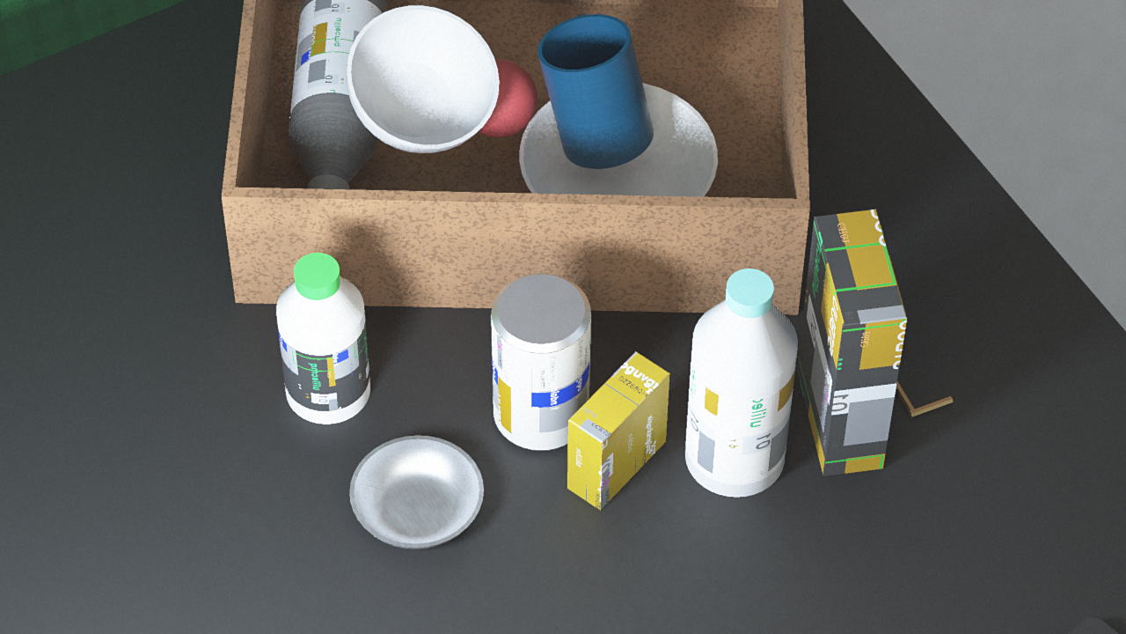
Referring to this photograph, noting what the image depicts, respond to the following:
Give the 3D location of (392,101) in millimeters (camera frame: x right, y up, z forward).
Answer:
(-123, 155, 2196)

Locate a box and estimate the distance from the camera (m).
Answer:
(617,431), 2.013 m

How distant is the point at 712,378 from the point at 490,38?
451mm

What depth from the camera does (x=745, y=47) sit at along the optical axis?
2314 millimetres

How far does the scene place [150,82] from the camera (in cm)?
229.3

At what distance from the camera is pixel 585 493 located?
2.063 metres

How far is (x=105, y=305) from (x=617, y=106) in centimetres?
39.1

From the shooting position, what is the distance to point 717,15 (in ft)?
7.654

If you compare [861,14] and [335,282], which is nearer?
[335,282]

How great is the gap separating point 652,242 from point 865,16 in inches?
46.44

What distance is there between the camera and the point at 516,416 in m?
2.065

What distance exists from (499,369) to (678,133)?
0.953ft

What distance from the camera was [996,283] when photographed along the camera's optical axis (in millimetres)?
2184

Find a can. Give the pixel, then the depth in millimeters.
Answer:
(539,358), 2004 millimeters

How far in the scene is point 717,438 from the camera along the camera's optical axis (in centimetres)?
202.4

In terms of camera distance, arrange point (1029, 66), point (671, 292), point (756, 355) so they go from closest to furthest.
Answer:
1. point (756, 355)
2. point (671, 292)
3. point (1029, 66)

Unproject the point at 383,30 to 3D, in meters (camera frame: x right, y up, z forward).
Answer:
(-0.128, 0.205, 2.184)

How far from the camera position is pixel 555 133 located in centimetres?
223.8

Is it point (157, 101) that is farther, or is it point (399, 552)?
point (157, 101)
